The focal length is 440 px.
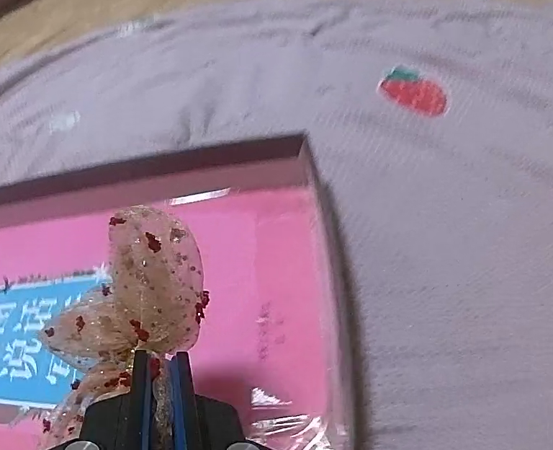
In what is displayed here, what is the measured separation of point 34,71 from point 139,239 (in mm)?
469

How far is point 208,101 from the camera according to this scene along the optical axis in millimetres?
362

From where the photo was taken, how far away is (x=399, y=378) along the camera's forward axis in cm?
18.6

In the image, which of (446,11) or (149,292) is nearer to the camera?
(149,292)

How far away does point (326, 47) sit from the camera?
40.4 centimetres

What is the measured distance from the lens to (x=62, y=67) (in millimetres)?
473

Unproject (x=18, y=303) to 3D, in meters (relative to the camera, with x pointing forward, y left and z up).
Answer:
(0.237, 0.158, -0.048)

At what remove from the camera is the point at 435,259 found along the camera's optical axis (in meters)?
0.23

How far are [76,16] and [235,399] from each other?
785 mm

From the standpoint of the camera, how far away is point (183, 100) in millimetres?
368

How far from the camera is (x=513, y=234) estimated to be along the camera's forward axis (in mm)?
228

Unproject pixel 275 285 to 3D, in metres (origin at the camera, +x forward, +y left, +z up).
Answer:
(0.230, 0.000, -0.031)

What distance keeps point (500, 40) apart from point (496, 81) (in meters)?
0.10

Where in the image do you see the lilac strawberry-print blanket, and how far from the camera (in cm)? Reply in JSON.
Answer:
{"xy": [523, 287], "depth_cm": 20.5}

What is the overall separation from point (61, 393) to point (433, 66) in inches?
14.85

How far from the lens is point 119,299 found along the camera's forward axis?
0.462 ft

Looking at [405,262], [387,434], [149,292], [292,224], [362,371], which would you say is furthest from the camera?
[292,224]

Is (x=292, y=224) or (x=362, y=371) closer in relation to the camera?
(x=362, y=371)
